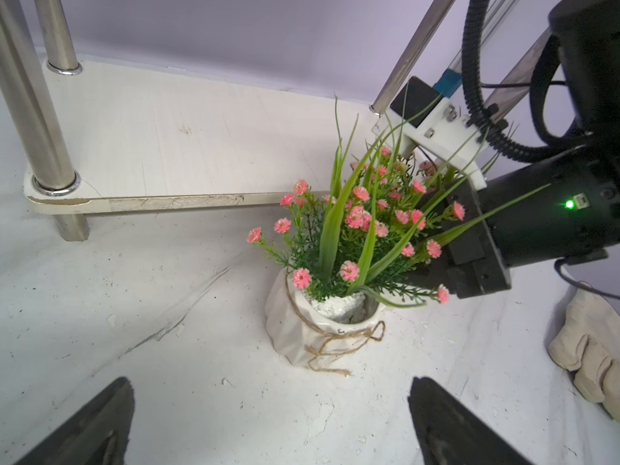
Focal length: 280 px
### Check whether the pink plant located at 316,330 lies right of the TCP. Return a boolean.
true

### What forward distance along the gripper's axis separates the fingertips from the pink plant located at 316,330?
It's 4.2 in.

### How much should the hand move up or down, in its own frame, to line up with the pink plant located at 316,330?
You'd move 3.1 in down.

